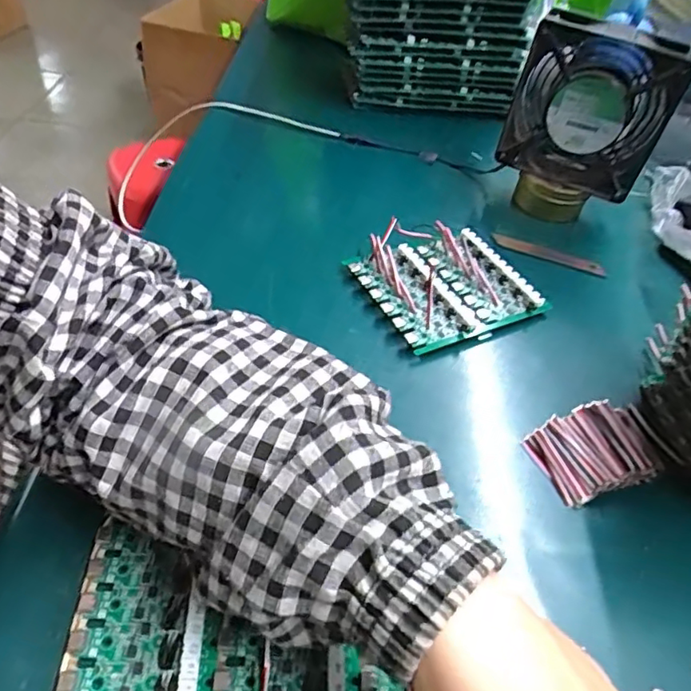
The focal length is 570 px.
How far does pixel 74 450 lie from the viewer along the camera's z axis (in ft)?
0.755

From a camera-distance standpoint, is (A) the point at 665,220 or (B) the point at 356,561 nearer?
(B) the point at 356,561

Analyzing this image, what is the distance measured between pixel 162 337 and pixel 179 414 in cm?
3.9

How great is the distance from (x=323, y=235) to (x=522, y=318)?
1.385ft

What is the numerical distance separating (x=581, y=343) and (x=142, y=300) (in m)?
0.308

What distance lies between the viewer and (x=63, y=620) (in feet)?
0.822

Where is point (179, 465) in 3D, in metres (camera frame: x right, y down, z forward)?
(-0.062, 0.045, 0.209)

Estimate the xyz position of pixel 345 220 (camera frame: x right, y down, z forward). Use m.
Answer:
(0.000, -0.160, 0.740)

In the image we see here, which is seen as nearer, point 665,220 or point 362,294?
point 362,294

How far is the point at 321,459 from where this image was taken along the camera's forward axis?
0.612 ft

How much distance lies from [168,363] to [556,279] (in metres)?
0.338

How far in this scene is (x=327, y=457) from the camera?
0.612ft

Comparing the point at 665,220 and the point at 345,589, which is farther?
the point at 665,220

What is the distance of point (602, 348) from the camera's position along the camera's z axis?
409 millimetres

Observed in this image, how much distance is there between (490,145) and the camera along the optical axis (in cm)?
59.6

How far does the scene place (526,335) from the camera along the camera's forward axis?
40.8 cm

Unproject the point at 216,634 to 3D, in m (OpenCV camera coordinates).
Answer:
(-0.058, 0.130, 0.250)

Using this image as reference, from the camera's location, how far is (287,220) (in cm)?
80.2

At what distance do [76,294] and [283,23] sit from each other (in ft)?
2.001

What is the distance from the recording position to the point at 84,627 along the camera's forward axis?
0.247m

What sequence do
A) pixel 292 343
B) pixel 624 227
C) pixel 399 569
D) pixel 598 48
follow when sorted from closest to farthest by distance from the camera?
1. pixel 399 569
2. pixel 292 343
3. pixel 598 48
4. pixel 624 227

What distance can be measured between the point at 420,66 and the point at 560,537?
0.473 m

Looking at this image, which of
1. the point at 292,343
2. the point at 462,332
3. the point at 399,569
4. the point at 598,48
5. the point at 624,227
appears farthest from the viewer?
the point at 624,227
